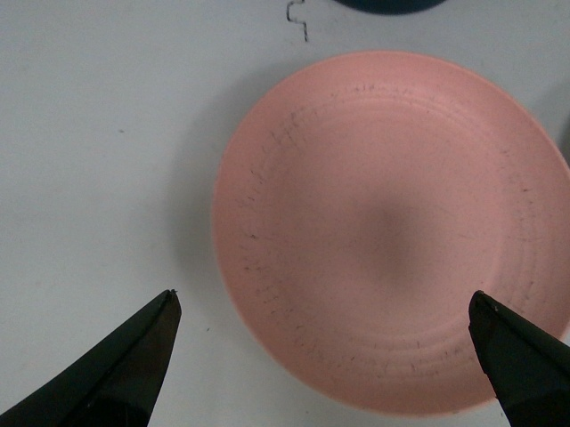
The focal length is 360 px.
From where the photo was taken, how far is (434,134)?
25.2cm

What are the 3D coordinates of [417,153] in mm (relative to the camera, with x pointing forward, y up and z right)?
(248, 46, 93)

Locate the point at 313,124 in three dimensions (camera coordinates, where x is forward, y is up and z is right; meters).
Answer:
(0.247, 0.066, 0.020)

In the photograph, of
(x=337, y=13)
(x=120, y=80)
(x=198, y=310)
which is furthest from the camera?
(x=337, y=13)

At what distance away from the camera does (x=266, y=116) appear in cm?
22.7

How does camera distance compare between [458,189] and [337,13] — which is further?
[337,13]

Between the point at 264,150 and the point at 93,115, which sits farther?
the point at 93,115

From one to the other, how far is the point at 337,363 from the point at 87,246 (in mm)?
171

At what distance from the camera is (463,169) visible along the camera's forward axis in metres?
0.244

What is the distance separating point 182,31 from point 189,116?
0.078 metres

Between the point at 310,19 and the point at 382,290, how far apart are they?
218 mm

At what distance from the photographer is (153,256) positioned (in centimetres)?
22.5

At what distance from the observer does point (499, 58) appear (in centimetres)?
27.4

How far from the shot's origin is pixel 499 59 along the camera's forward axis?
274 millimetres

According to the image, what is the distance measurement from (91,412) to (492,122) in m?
0.273

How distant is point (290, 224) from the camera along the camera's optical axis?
0.756ft

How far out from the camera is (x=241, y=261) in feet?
0.692

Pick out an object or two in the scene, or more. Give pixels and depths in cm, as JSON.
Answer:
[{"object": "pink plate", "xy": [392, 231], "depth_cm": 23.1}]
